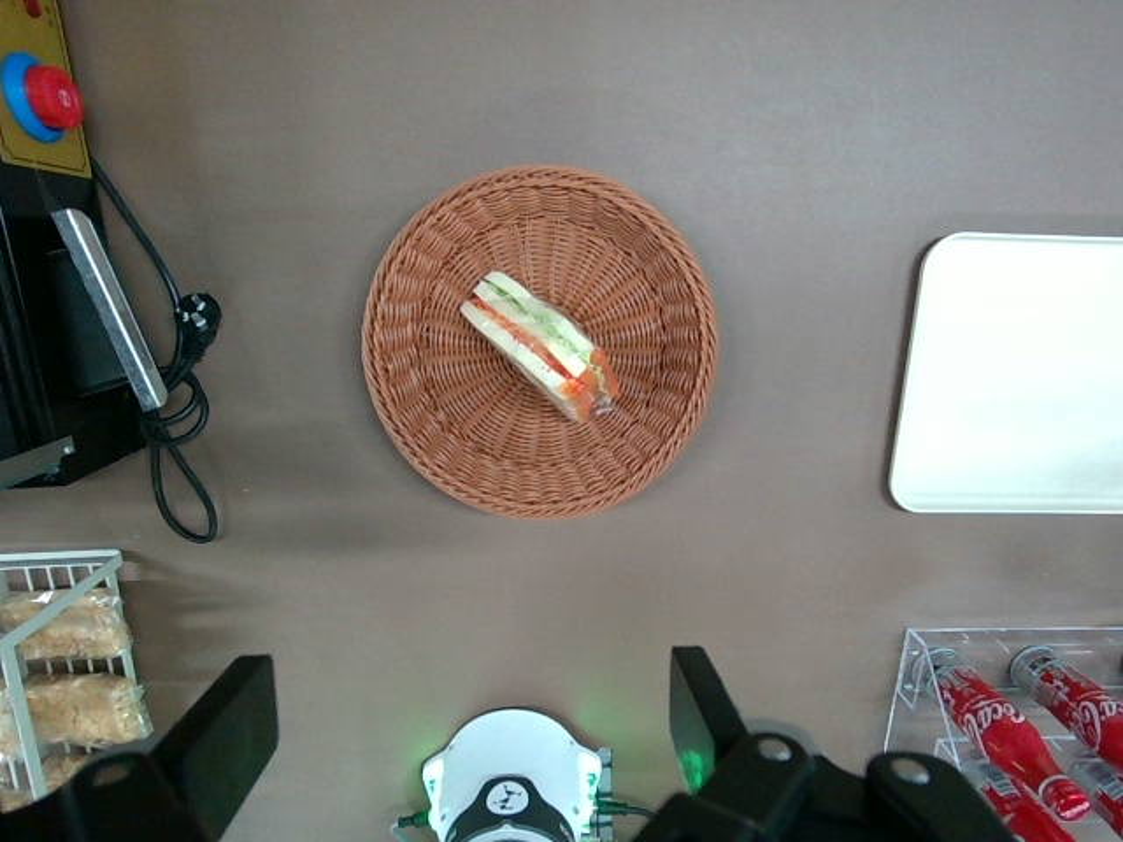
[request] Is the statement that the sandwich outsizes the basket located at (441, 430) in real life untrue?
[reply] Yes
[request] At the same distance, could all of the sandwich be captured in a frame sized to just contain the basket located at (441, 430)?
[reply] Yes
